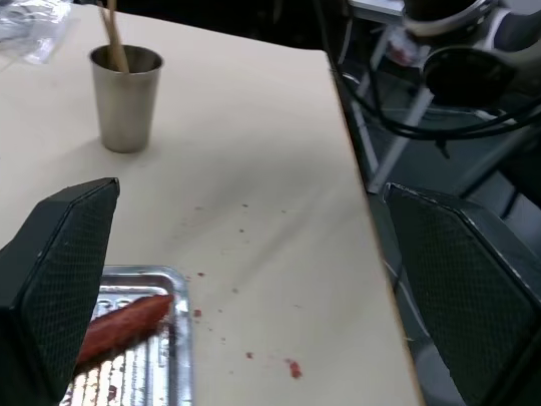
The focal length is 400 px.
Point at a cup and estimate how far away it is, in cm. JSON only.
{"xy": [126, 95], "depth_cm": 32.2}
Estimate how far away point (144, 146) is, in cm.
36.9
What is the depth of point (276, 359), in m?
0.23
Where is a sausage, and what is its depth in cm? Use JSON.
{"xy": [115, 329], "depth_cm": 21.1}
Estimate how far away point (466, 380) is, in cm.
7.0
